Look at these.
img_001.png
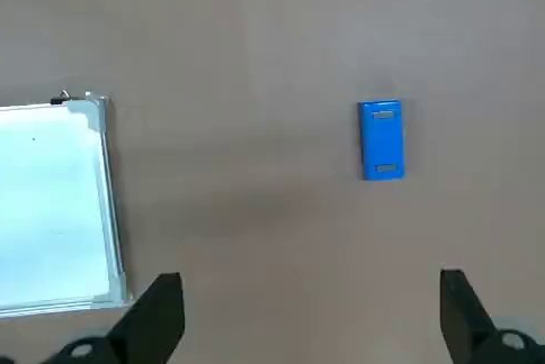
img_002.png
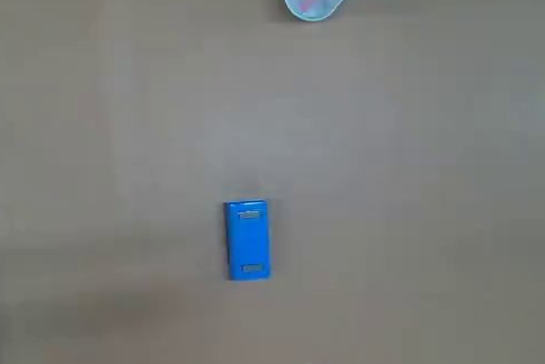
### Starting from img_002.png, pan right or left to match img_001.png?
left

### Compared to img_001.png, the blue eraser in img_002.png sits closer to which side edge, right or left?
left

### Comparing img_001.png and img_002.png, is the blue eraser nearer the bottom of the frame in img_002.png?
yes

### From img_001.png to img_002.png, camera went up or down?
up

